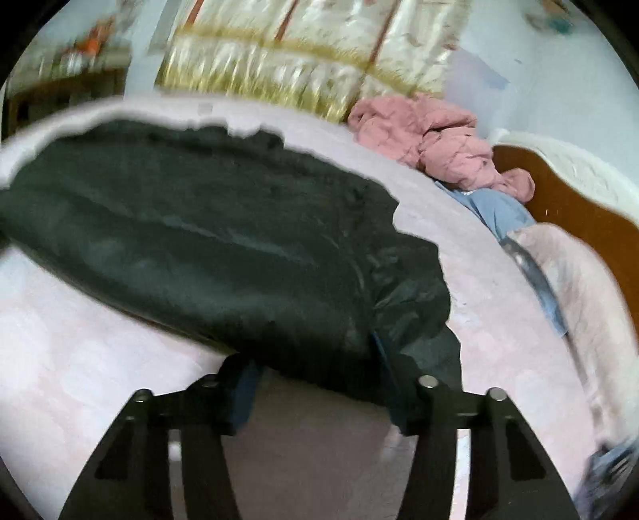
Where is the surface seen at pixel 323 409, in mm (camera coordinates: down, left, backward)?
(78, -3, -121)

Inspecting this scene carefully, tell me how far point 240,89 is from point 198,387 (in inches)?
56.85

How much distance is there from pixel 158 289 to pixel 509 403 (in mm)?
158

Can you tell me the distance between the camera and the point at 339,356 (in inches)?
4.50

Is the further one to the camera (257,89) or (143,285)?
(257,89)

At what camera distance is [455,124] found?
78.8 centimetres

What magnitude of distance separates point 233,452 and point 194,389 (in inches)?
1.85

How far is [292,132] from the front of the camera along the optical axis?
2.158 ft

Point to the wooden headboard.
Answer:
[578,208]

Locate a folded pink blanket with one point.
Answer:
(578, 288)

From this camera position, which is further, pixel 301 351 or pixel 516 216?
pixel 516 216

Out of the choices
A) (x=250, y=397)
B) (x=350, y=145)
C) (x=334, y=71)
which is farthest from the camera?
(x=334, y=71)

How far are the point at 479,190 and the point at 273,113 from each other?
2.827 ft

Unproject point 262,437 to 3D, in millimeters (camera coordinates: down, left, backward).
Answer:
(82, 27, -99)

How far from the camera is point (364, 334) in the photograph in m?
0.12

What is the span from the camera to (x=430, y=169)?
80.6 cm

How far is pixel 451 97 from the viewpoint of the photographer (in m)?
1.00

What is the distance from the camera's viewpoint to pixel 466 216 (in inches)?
23.89

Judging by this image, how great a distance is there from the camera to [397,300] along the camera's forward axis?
165 mm
